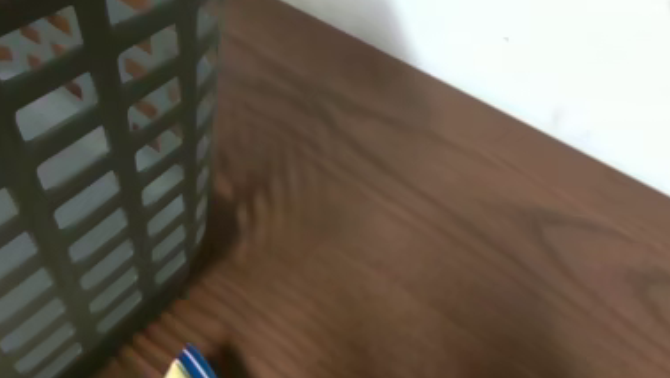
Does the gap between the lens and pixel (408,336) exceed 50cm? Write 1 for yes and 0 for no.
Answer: 0
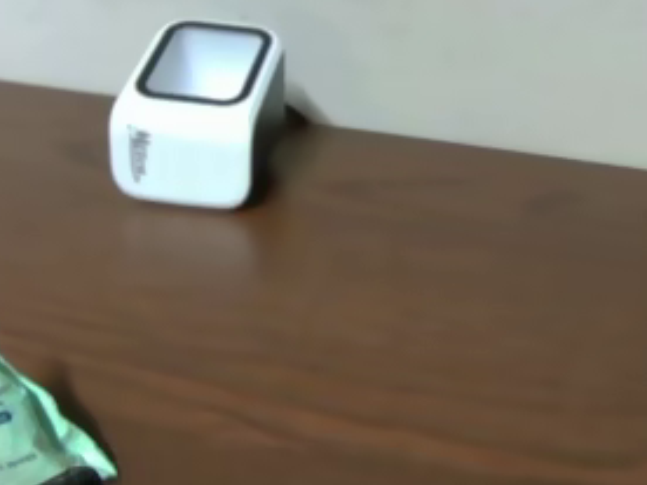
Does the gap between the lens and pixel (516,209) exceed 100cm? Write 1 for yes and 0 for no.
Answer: 0
